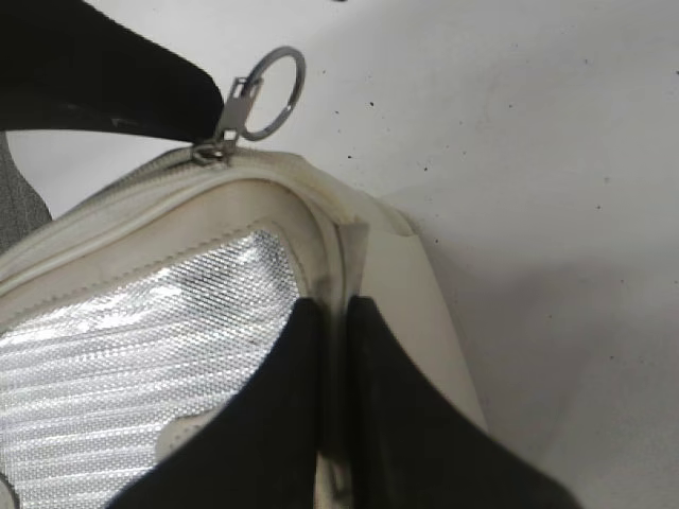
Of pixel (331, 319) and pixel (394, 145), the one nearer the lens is pixel (331, 319).
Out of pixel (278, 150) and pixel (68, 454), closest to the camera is pixel (68, 454).
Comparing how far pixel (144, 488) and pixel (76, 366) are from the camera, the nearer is pixel (144, 488).
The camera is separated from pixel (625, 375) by 212 millimetres.
